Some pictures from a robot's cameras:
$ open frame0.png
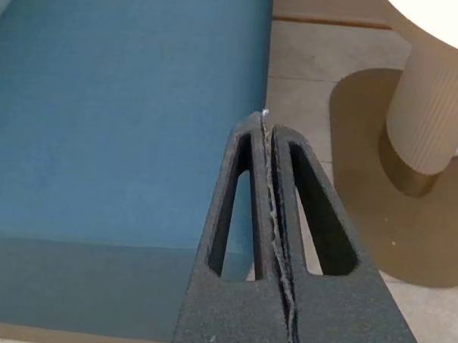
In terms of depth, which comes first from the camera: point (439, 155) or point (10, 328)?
point (10, 328)
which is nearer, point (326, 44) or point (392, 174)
point (392, 174)
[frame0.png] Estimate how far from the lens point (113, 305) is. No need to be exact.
2 ft
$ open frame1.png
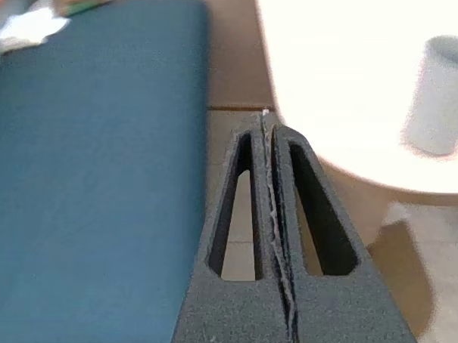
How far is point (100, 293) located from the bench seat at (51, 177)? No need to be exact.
1 ft
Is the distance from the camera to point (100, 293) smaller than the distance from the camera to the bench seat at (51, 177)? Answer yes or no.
yes
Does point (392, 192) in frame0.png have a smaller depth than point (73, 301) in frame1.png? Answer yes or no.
no
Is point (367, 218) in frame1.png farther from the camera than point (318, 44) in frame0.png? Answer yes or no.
no
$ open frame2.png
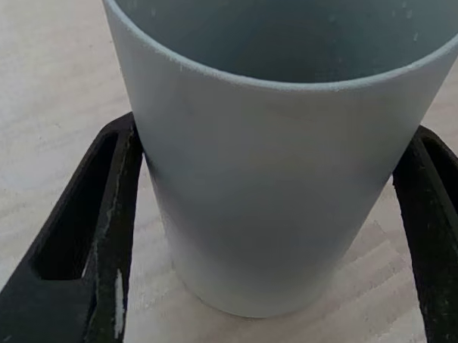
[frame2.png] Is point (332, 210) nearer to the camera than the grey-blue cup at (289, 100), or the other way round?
the grey-blue cup at (289, 100)
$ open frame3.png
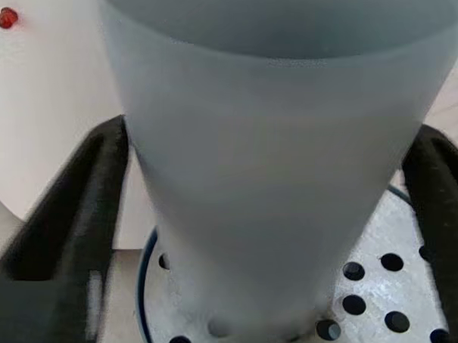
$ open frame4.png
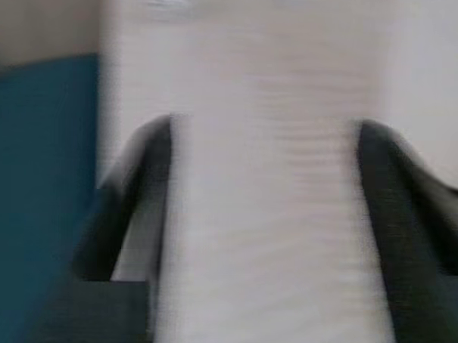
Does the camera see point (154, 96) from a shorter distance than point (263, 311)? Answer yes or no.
no
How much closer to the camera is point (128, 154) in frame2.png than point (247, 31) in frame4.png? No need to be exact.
2 ft
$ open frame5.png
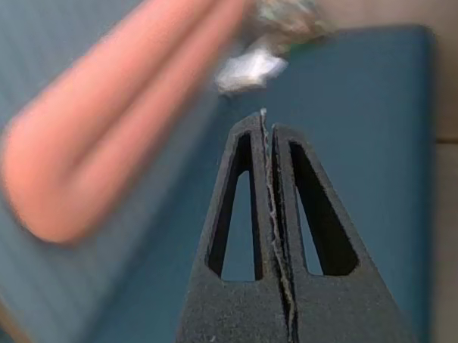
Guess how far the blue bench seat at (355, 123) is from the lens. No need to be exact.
4 ft
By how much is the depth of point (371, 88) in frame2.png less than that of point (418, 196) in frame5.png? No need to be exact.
3 ft
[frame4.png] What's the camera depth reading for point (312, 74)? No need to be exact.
2 ft
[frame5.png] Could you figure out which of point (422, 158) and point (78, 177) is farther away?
point (422, 158)
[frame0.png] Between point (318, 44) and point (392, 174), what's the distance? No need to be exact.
2 ft
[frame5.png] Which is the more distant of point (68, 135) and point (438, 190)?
point (438, 190)
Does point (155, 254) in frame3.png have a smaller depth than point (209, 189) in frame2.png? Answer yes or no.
no
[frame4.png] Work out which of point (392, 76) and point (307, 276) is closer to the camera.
point (307, 276)
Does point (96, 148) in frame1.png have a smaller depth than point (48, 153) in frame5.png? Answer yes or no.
no
